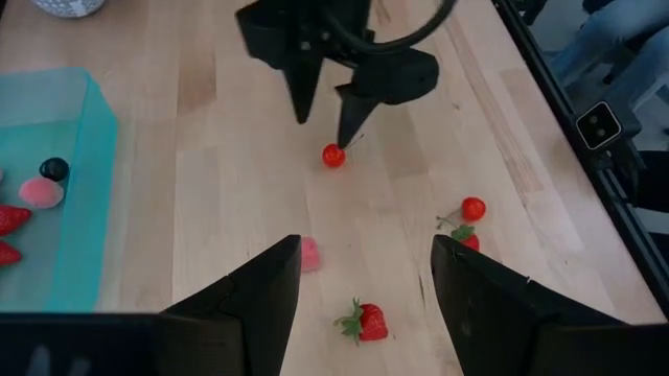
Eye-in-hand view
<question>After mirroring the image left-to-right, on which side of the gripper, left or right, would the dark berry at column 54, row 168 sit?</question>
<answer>Right</answer>
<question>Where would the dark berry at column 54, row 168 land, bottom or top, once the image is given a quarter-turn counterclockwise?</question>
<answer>Bottom</answer>
